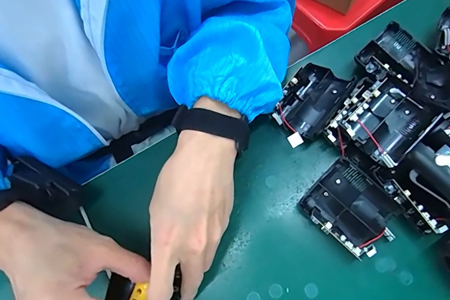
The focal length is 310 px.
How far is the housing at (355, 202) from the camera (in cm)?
30.1
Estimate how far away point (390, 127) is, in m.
0.29
